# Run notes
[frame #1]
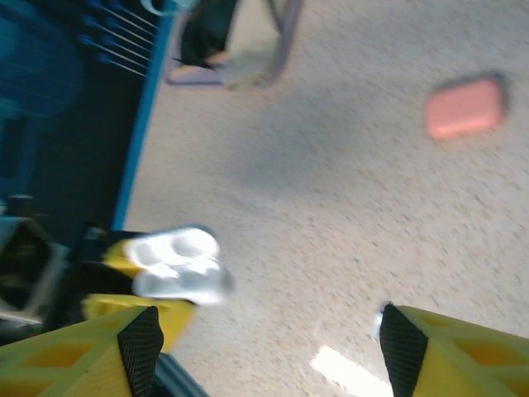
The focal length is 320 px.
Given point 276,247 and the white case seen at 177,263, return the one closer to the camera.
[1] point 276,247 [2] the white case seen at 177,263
2
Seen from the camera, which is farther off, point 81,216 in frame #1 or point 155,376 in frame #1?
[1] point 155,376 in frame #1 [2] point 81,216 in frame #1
2
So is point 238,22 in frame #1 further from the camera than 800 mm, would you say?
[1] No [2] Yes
1
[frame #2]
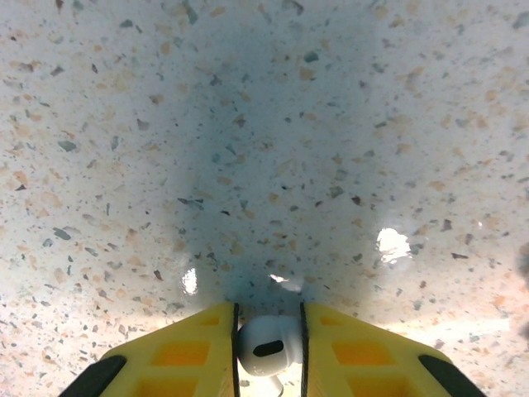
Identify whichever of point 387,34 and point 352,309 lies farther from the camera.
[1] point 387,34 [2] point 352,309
2
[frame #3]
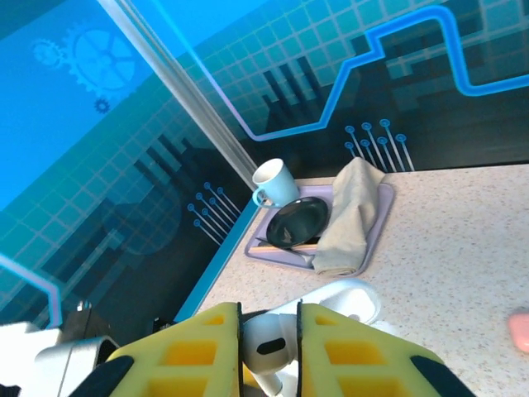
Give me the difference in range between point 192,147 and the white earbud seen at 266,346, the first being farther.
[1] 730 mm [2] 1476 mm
1
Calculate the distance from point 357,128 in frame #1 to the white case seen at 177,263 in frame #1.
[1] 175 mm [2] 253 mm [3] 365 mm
2
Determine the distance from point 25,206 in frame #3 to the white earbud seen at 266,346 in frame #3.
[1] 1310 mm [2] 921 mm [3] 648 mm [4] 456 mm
3
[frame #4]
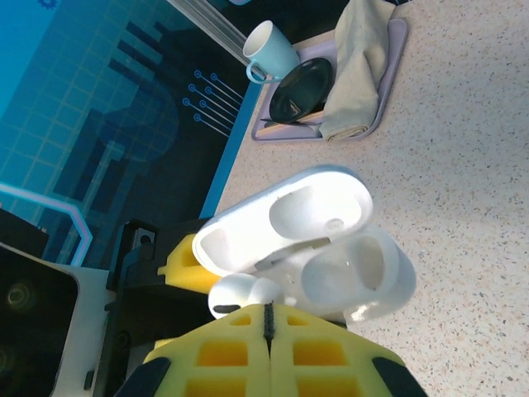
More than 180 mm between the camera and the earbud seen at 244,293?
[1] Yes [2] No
2
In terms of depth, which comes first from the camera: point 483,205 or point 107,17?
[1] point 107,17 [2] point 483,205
2
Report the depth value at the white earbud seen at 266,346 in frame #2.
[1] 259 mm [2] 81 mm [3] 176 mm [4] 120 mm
2
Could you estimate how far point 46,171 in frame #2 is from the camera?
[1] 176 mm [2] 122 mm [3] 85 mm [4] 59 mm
3
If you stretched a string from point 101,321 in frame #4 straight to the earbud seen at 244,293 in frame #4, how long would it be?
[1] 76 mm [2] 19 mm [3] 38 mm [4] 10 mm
1
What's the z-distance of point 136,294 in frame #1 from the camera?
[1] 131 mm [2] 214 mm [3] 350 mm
2
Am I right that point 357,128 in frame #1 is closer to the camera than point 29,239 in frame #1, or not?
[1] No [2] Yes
1
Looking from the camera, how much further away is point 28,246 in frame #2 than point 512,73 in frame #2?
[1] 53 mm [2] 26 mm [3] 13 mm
2
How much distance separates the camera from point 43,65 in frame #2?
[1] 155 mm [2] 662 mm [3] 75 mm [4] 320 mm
3
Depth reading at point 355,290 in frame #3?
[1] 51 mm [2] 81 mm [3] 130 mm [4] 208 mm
3
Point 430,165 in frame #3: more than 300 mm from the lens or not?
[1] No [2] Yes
2
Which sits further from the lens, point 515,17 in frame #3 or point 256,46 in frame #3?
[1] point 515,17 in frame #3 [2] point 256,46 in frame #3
2
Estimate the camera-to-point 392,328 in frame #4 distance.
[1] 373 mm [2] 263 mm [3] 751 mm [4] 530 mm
1
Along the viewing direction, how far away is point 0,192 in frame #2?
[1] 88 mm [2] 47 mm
1
